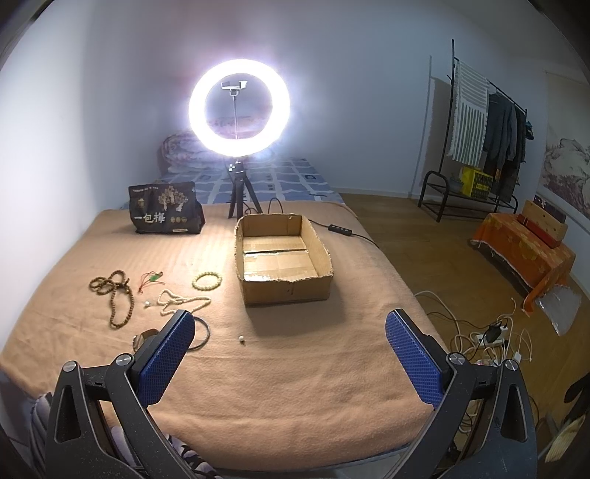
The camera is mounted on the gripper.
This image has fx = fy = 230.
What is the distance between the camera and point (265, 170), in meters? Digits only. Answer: 1.286
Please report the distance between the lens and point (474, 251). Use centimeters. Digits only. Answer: 125.3
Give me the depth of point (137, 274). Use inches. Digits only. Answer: 17.2
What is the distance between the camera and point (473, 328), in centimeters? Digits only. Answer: 69.5
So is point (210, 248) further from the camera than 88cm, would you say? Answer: no
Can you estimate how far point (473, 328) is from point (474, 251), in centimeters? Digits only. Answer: 84.7
